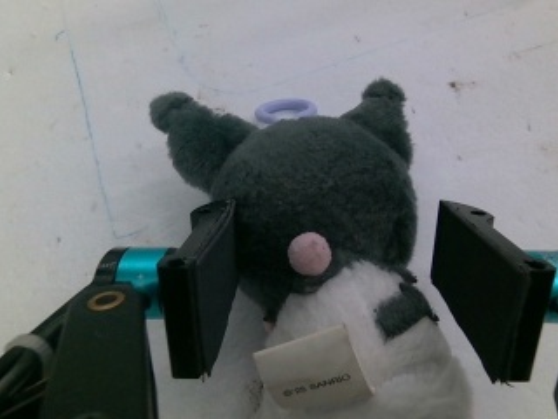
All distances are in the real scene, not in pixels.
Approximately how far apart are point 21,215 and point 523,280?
18.0cm

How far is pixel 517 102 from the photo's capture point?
17.1 centimetres

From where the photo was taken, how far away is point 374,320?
0.256 feet

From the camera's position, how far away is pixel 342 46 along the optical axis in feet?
0.650

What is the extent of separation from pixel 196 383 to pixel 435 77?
0.558ft

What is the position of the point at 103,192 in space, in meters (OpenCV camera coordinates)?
(-0.074, -0.007, 0.165)

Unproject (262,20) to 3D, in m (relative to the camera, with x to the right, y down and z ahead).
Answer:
(-0.009, -0.107, 0.214)

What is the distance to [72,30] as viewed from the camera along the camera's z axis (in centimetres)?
22.2

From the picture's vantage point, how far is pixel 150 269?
0.077 meters

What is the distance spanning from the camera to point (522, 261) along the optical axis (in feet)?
0.226

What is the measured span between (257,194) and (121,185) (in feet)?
0.315

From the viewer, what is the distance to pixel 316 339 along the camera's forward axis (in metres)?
0.066

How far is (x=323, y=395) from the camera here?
67 mm

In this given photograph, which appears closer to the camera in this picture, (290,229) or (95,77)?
(290,229)

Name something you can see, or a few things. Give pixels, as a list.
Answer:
- small lilac ring (286, 109)

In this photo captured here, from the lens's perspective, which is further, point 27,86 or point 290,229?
point 27,86

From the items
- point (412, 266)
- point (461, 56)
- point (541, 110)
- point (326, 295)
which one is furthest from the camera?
point (461, 56)

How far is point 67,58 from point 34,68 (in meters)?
0.017
